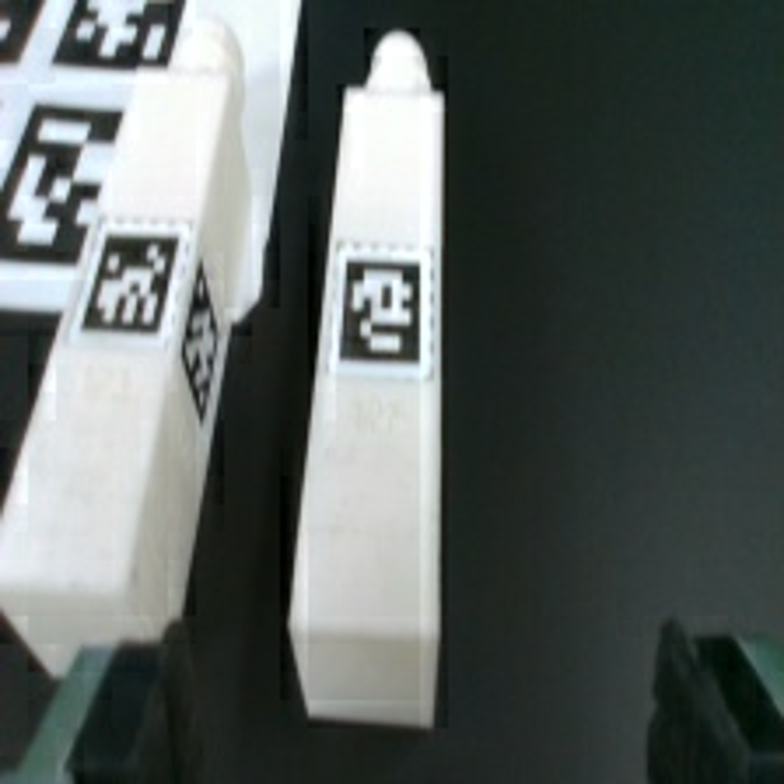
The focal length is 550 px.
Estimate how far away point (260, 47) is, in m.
0.231
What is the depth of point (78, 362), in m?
0.137
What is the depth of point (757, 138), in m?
0.211
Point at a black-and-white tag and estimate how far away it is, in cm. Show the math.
Position in the image: (99, 33)
Opposite edges: (64, 35), (173, 35)
Apparent size = 173 − 64 = 109 px
True size ≈ 4.6 cm
Distance = focal length × true size / apparent size = 550 × 4.6 / 109 = 23.2 cm
